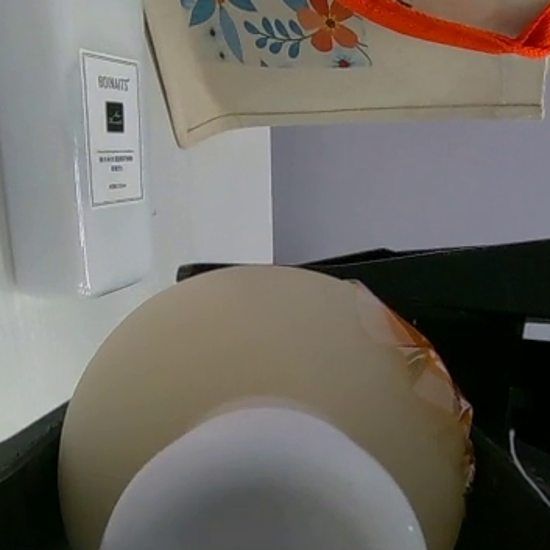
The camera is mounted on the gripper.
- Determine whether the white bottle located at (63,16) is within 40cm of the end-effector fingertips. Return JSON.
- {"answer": true}
